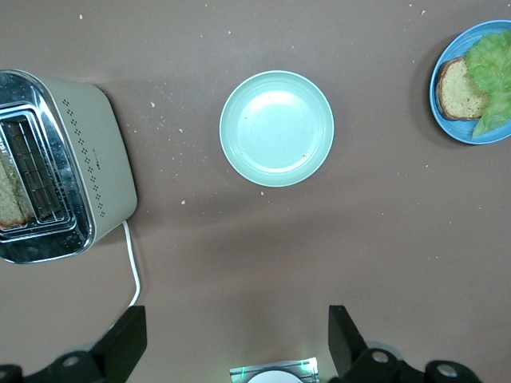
When the bread slice @ (460, 100) and the toaster are compared by camera distance, the farther is the bread slice.
The maximum extent of the bread slice @ (460, 100) is roughly 11cm.
Width-wise, the plate @ (277, 117) comes in at 20cm.
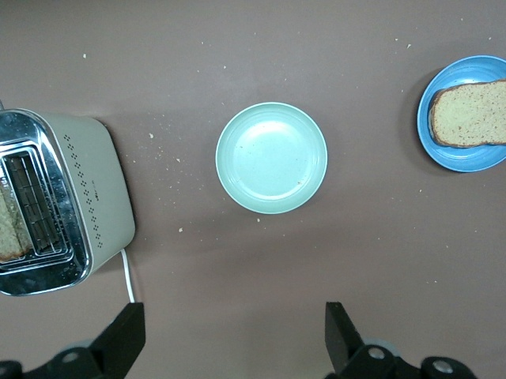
When the toaster and the bread slice @ (468, 112) are compared by camera distance, the farther is the bread slice.
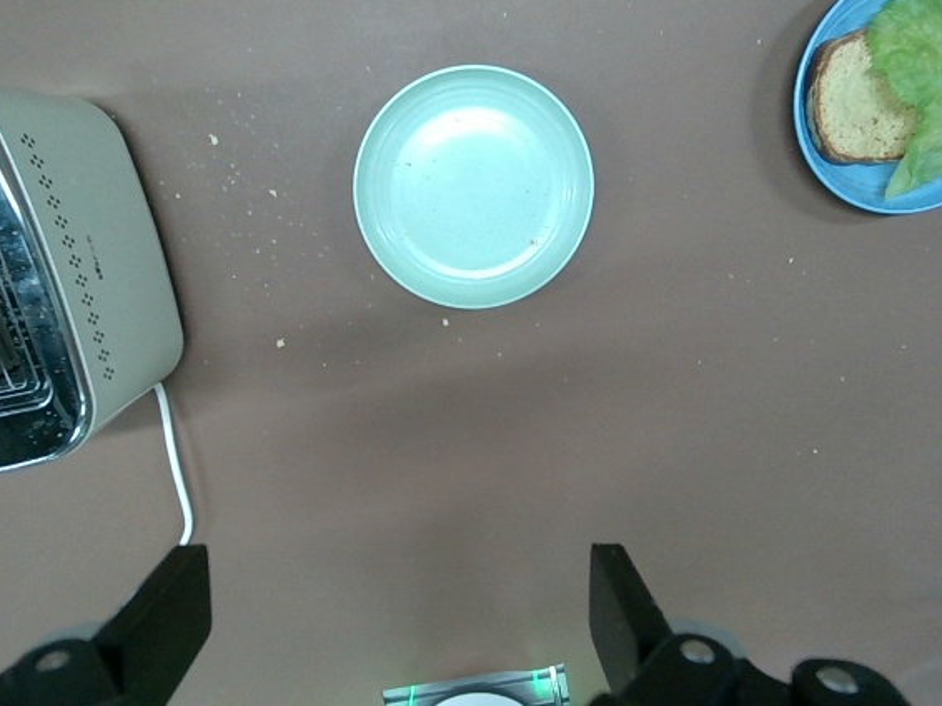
When the plate @ (473, 182) and the toaster are compared by camera distance, the farther is the plate.
